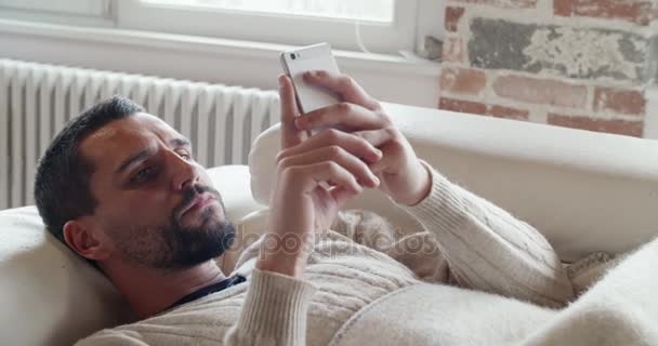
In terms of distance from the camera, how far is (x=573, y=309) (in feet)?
3.39

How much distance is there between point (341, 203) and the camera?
1.30 m

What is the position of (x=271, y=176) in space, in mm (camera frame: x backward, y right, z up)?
(-1563, -99, -6)

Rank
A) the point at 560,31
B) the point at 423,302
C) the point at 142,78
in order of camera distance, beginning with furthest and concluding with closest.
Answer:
the point at 142,78, the point at 560,31, the point at 423,302

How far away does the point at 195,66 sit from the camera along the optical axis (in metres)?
2.62

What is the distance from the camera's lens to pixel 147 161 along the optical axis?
1417 millimetres

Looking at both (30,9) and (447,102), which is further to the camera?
(30,9)

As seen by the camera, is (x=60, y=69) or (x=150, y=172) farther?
(x=60, y=69)

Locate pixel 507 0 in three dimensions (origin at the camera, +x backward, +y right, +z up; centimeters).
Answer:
(-217, 42, 41)

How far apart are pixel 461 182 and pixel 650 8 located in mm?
847

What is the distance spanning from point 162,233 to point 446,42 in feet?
3.69

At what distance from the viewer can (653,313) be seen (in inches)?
42.0

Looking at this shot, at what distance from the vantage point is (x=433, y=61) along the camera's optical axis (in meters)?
2.41

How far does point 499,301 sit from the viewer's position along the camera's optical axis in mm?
1316

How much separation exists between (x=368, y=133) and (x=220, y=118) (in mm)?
1301

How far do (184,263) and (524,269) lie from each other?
52 cm

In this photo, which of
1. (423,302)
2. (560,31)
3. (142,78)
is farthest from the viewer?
(142,78)

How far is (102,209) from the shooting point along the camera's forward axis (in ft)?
4.61

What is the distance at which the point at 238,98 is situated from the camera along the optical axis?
96.5 inches

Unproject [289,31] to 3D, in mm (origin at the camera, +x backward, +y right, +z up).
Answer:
(-2609, -113, 403)

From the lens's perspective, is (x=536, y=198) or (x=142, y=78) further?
(x=142, y=78)

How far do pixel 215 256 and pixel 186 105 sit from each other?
44.8 inches

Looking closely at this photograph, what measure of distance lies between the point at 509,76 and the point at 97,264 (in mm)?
1167
